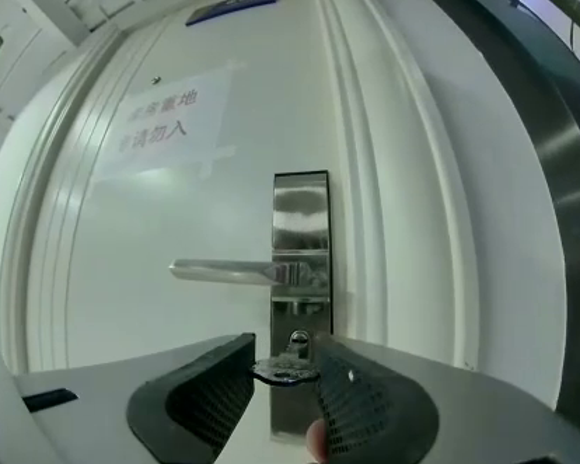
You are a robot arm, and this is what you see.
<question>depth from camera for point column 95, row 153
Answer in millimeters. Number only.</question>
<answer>359</answer>
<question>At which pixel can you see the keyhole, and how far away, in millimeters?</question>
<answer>column 299, row 339, 206 mm</answer>
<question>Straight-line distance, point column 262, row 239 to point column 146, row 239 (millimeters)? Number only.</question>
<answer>184</answer>
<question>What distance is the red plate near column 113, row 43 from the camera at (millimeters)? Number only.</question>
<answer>can't see any red plate</answer>
